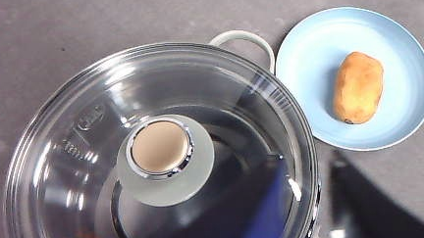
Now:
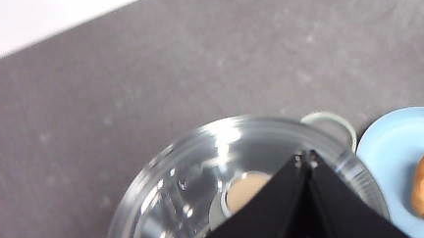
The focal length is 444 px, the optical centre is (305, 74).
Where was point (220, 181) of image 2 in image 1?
[124, 118]
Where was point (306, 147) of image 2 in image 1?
[220, 71]
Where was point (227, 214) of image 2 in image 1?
[135, 170]
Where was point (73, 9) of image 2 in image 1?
out of view
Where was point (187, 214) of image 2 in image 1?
[93, 161]
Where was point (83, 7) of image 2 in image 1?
out of view
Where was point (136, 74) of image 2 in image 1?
out of view
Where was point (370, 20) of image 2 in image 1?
out of view
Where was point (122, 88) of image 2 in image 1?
out of view
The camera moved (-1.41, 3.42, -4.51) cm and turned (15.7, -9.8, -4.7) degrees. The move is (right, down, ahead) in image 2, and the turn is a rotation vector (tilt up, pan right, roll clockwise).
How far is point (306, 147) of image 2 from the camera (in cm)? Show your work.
Same point in image 1: (220, 71)
Lens distortion: small
Without the rotation = (220, 71) rotated by (-15.7, 9.8, 4.7) degrees = (291, 191)
Parallax in y = 191 - 147 = 44 px
Pixels from centre = 191 - 74 = 117 px
Depth = (focal length · move down - pixels from centre · move ahead) / parallax = (444 · 3.42 - 117 · (-4.51)) / 44 = (1518.48 - (-527.67)) / 44 = 2046.15 / 44 = 46.5 cm
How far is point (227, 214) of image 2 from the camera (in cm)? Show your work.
Same point in image 1: (135, 170)
Lens distortion: small
Without the rotation = (135, 170) rotated by (-15.7, 9.8, 4.7) degrees = (193, 287)
Parallax in y = 287 - 214 = 73 px
Pixels from centre = 287 - 74 = 213 px
Depth = (focal length · move down - pixels from centre · move ahead) / parallax = (444 · 3.42 - 213 · (-4.51)) / 73 = (1518.48 - (-960.63)) / 73 = 2479.11 / 73 = 34.0 cm
